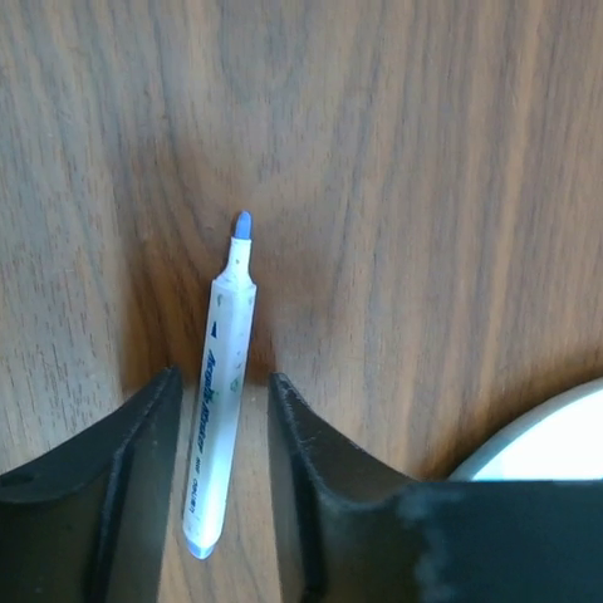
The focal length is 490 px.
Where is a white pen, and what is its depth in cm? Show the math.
Location: (234, 289)
Endpoints: (200, 382), (241, 387)
Span in the image = sqrt((241 - 200)**2 + (387 - 382)**2) = 41 px
Physical span ~ 1.2 cm
Distance from the camera = focal length * physical span / span in the image = 490 * 1.2 / 41 = 14.3 cm
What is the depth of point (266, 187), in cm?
14.0
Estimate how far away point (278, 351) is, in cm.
15.4
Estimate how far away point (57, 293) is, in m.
0.140
